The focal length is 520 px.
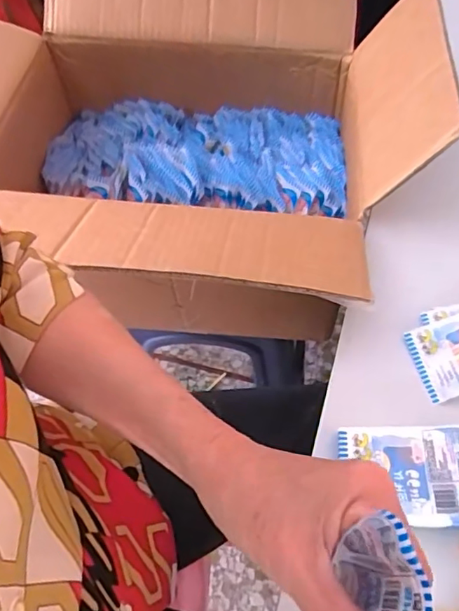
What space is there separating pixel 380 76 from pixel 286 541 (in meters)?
0.49

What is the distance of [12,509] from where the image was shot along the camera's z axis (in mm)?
251

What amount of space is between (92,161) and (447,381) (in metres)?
0.53

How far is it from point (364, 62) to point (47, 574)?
0.59m

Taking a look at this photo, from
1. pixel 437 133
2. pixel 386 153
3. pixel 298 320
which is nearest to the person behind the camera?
pixel 437 133

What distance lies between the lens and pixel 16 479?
25.6cm

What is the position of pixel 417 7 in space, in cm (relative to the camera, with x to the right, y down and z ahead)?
(20.0, -31.4, 54.0)

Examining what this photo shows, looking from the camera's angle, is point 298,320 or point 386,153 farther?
point 298,320

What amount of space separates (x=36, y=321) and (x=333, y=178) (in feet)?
1.44

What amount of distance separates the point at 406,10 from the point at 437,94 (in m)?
0.18

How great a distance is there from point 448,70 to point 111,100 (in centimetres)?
48.5

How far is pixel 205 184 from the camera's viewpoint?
0.65 metres

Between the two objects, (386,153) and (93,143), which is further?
(93,143)

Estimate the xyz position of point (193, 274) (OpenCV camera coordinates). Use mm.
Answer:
(-26, -24, 413)

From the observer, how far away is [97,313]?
33.3 cm

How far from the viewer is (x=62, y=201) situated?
0.52 m

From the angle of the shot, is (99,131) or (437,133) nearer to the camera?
(437,133)

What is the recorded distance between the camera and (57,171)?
27.31 inches

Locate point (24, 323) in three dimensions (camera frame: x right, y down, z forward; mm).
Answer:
(-121, 11, 325)

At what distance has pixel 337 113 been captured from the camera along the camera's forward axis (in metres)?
0.70

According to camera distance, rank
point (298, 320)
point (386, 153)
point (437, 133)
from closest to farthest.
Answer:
point (437, 133) → point (386, 153) → point (298, 320)

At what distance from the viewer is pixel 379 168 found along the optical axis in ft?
1.58

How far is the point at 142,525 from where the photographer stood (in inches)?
17.25
